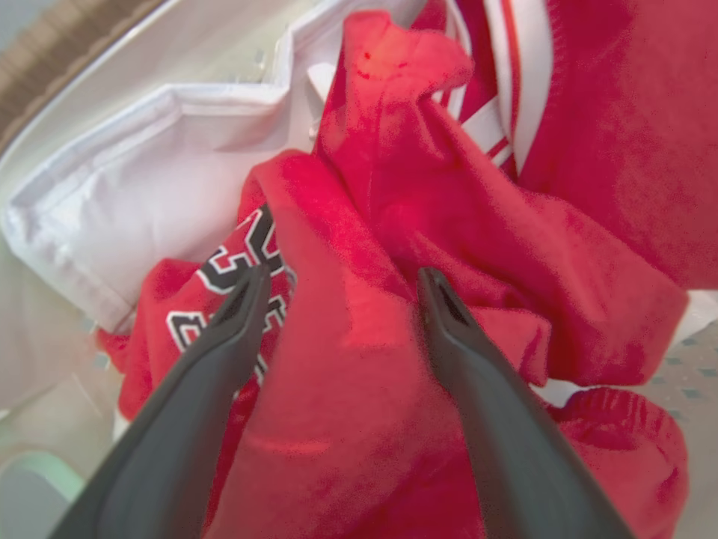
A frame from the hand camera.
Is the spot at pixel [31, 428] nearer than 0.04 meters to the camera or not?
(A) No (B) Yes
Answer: A
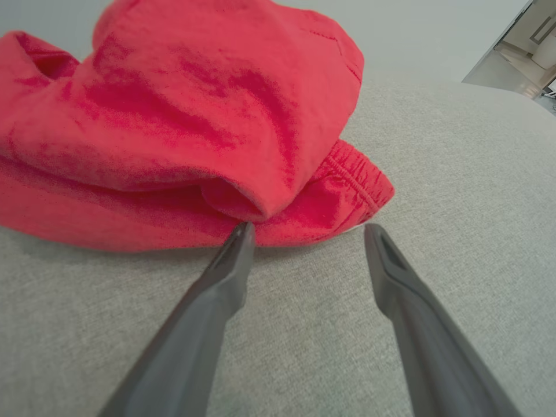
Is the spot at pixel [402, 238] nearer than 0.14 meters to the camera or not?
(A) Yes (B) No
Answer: B
